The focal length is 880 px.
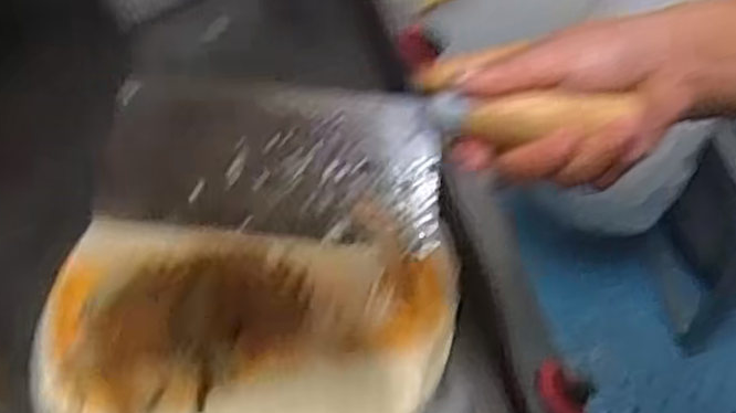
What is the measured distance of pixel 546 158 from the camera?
0.41 meters

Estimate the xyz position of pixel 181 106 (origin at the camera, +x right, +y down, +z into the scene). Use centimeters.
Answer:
(-9.0, -4.8, 42.8)

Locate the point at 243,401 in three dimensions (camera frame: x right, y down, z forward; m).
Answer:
(-0.074, 0.117, 0.521)

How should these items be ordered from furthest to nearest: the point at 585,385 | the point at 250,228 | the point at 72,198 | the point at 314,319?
1. the point at 72,198
2. the point at 585,385
3. the point at 314,319
4. the point at 250,228

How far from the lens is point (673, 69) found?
41.6cm

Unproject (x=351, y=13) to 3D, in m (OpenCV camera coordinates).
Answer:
(-0.015, -0.176, 0.813)

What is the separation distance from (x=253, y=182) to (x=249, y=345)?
156mm

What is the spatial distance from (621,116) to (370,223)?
0.13 meters

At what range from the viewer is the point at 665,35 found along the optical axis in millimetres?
419

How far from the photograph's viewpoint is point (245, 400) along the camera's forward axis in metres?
0.52

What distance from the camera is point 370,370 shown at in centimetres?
52.7

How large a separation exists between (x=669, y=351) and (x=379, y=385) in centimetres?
104.7

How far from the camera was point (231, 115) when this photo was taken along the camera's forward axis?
0.42m

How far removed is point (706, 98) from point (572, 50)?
71 millimetres

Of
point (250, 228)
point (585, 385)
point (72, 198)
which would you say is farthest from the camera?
point (72, 198)

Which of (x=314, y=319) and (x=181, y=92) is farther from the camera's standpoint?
(x=314, y=319)

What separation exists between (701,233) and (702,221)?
19 millimetres

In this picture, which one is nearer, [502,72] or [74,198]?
[502,72]

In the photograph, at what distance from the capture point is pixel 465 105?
1.351 feet

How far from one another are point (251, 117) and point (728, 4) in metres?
0.24

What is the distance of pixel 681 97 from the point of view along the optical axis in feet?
1.37

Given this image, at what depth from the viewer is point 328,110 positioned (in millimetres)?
423

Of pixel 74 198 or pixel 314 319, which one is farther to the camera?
pixel 74 198
